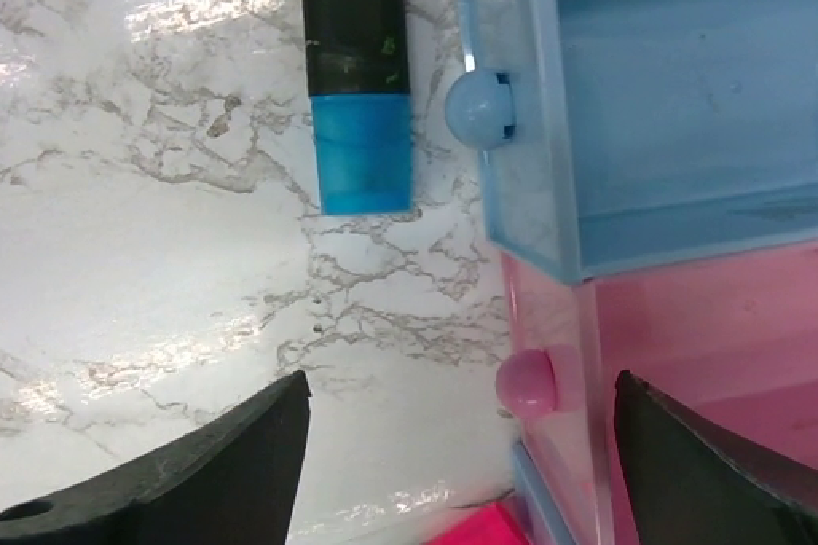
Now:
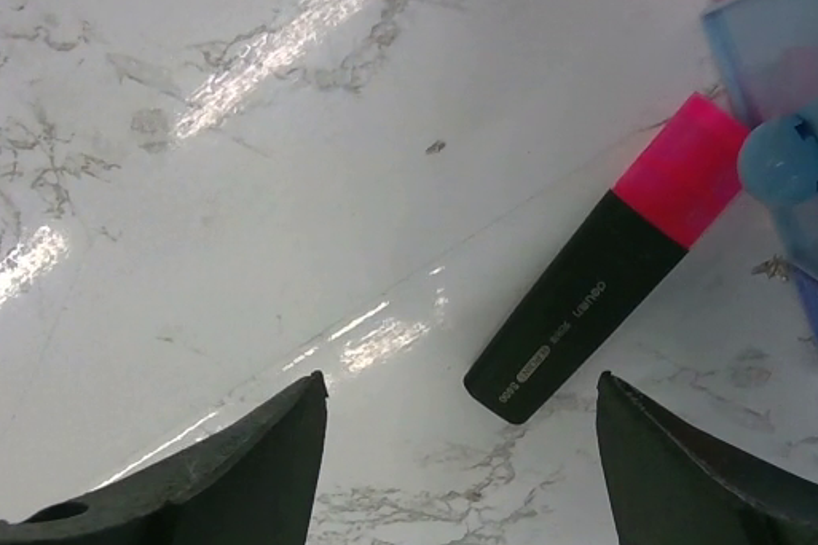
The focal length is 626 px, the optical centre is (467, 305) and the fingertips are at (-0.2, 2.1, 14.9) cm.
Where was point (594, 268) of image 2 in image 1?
out of view
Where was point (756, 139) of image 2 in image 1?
out of view
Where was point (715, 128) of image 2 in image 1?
[500, 536]
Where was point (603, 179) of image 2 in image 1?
[414, 536]
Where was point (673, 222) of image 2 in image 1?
out of view
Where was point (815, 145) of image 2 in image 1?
out of view
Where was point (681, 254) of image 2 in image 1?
out of view
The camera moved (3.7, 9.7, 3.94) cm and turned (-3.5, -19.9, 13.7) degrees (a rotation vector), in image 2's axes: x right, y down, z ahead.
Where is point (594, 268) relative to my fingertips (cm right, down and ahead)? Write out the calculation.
Same point in image 1: out of view, so can't triangulate
Depth ~ 16.9 cm
Right of the camera = (x - centre x) * depth / focal length = (594 - 467) * 16.9 / 626 = 3.4 cm
Down from the camera = (y - centre y) * depth / focal length = (268 - 305) * 16.9 / 626 = -1.0 cm
From the fingertips = (right, down, depth) - fingertips = (3.4, -1.0, 16.9) - (-0.2, 2.1, 14.9) = (3.6, -3.1, 2.0) cm
Would closing now pinch that exact spot? no
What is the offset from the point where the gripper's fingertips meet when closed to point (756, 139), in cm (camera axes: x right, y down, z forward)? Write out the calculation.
Same point in image 1: out of view, so can't triangulate
Depth ~ 13.6 cm
Right of the camera = (x - centre x) * depth / focal length = (756 - 467) * 13.6 / 626 = 6.3 cm
Down from the camera = (y - centre y) * depth / focal length = (139 - 305) * 13.6 / 626 = -3.6 cm
From the fingertips = (right, down, depth) - fingertips = (6.3, -3.6, 13.6) - (-0.2, 2.1, 14.9) = (6.5, -5.7, -1.3) cm
Would closing now pinch that exact spot? no
